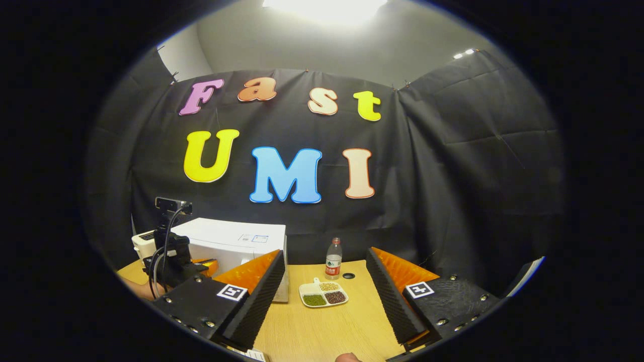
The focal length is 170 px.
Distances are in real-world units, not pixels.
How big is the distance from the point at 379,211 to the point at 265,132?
2.529 ft

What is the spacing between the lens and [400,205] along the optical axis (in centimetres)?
84.9

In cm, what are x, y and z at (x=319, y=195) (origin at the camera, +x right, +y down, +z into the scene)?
(-2.3, 6.1, 78.8)

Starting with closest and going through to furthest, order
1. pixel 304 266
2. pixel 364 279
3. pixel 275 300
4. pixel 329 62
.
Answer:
pixel 275 300
pixel 364 279
pixel 304 266
pixel 329 62

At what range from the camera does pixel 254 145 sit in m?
0.743

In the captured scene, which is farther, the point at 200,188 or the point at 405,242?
the point at 405,242

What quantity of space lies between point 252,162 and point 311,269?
64.0 centimetres

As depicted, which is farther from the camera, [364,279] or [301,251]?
[301,251]

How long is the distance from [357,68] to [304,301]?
1841 mm

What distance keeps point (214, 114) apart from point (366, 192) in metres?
1.002

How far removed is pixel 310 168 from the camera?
2.614ft

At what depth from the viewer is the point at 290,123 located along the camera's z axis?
799 mm

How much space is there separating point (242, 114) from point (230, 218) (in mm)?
633

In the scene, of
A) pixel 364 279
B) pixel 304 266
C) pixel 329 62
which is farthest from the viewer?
pixel 329 62

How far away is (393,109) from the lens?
961 mm

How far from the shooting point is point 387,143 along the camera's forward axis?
0.900 metres

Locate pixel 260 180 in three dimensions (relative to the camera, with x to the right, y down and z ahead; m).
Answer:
(-0.305, -0.022, 0.734)

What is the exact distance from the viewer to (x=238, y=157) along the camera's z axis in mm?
717

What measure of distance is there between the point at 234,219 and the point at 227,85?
0.944m

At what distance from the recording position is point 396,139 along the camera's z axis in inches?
35.84

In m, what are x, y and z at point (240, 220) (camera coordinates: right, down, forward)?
(-0.401, 0.196, 0.686)

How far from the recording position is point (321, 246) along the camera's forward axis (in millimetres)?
752

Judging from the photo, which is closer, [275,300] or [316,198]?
[275,300]
